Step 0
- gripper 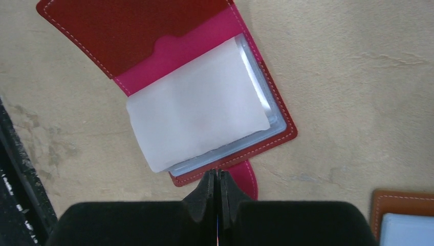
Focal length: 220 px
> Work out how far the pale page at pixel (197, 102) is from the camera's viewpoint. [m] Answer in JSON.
{"answer_m": 0.148}
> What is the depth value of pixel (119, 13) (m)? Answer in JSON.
{"answer_m": 0.136}
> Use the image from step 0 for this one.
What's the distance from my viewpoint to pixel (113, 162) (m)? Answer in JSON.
{"answer_m": 0.193}
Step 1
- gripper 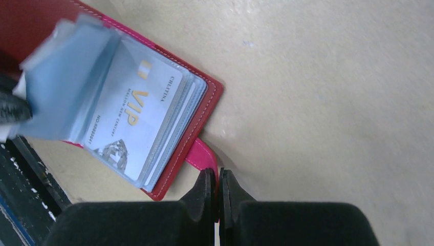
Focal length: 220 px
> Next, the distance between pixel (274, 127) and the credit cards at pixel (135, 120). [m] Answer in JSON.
{"answer_m": 0.095}
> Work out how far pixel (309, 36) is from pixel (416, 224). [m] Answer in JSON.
{"answer_m": 0.131}
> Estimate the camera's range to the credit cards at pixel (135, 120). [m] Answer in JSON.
{"answer_m": 0.153}
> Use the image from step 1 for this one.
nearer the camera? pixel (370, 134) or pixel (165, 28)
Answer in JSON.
{"answer": "pixel (370, 134)"}
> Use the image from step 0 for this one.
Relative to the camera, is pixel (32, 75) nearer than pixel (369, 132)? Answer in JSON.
{"answer": false}
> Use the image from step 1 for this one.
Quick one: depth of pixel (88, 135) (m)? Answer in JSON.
{"answer_m": 0.163}
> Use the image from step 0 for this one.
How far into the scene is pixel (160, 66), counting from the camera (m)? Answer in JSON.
{"answer_m": 0.159}
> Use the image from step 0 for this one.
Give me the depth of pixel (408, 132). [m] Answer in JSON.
{"answer_m": 0.143}
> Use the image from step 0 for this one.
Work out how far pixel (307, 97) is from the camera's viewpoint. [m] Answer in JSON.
{"answer_m": 0.151}
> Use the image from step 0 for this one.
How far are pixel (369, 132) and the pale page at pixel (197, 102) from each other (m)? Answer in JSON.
{"answer_m": 0.117}
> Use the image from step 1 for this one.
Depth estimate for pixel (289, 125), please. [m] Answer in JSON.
{"answer_m": 0.143}
